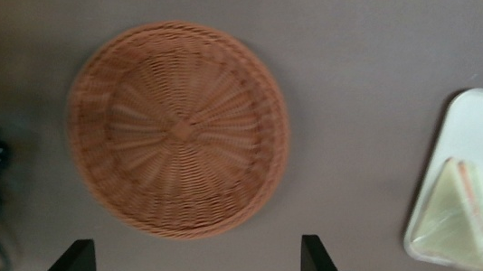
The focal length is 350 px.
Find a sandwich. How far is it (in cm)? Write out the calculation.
Position in the image: (459, 210)
Endpoints: (454, 265), (476, 171)
Size in pixels = sqrt((476 - 454)^2 + (265 - 171)^2) = 97 px
True size ≈ 15.2 cm
Distance from the camera = focal length * true size / size in pixels = 350 * 15.2 / 97 = 54.8 cm
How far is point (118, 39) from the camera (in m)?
0.439
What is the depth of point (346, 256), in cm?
54.7
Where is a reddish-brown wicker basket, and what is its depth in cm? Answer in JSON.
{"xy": [181, 127], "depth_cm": 50.6}
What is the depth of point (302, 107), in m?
0.501
